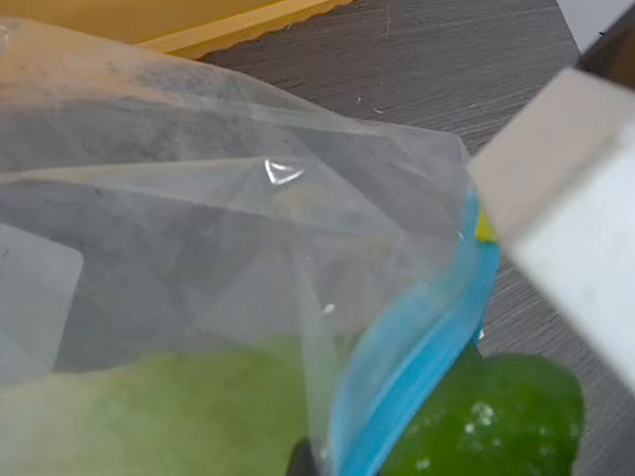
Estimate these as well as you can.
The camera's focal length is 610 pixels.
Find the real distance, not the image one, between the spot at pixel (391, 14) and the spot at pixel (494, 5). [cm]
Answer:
About 13.1 centimeters, straight-line.
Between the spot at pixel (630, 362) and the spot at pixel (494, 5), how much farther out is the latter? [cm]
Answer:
by 47.8 centimeters
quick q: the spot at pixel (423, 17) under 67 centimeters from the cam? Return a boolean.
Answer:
True
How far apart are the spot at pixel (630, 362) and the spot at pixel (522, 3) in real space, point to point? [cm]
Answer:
It comes to 57.6 centimeters.
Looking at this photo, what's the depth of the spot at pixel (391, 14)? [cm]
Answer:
Maybe 46.9 centimeters.
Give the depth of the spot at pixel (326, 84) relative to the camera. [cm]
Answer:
It's about 42.1 centimeters away.
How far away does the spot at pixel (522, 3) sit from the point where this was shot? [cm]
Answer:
Maybe 56.3 centimeters.
